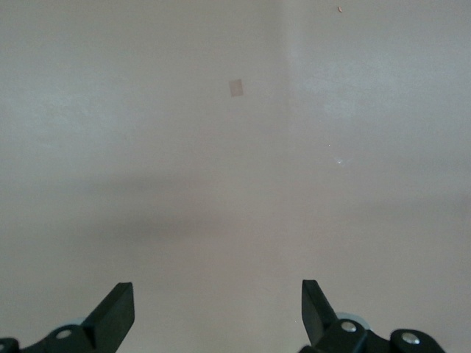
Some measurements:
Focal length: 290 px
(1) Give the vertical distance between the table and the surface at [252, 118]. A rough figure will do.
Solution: 0.00 m.
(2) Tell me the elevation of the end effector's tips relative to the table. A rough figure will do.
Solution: 0.41 m.
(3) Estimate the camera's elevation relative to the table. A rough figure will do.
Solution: 0.56 m.
